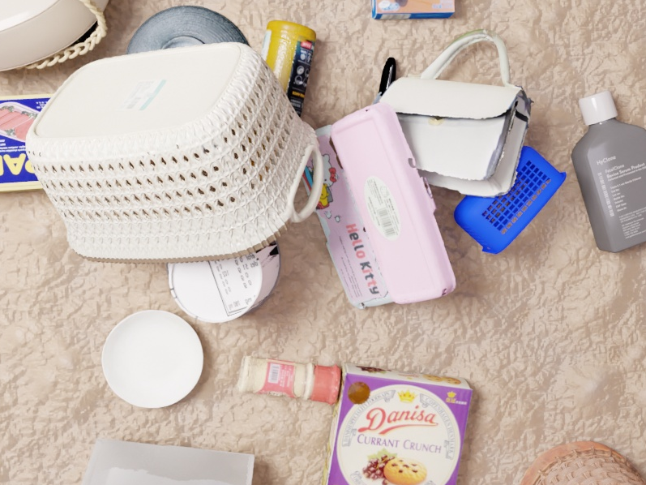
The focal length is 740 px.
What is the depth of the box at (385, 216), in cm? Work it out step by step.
Edge pixels: (359, 109), (431, 299)
Physical size ≈ 20.8 cm
Apparent size = sqrt((431 - 359)^2 + (299 - 109)^2) = 203 px
Depth = focal length * physical size / apparent size = 740 * 20.8 / 203 = 75.8 cm
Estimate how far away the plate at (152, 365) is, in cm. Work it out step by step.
Edge pixels: (101, 359), (203, 359)
Physical size ≈ 10.9 cm
Apparent size = 203 - 101 = 102 px
Depth = focal length * physical size / apparent size = 740 * 10.9 / 102 = 79.1 cm
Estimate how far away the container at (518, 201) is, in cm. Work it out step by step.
Edge pixels: (547, 160), (471, 237)
Physical size ≈ 11.6 cm
Apparent size = sqrt((547 - 471)^2 + (237 - 160)^2) = 108 px
Depth = focal length * physical size / apparent size = 740 * 11.6 / 108 = 79.5 cm
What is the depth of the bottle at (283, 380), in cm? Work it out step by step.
Edge pixels: (239, 371), (340, 386)
Physical size ≈ 11.1 cm
Apparent size = sqrt((340 - 239)^2 + (386 - 371)^2) = 102 px
Depth = focal length * physical size / apparent size = 740 * 11.1 / 102 = 80.5 cm
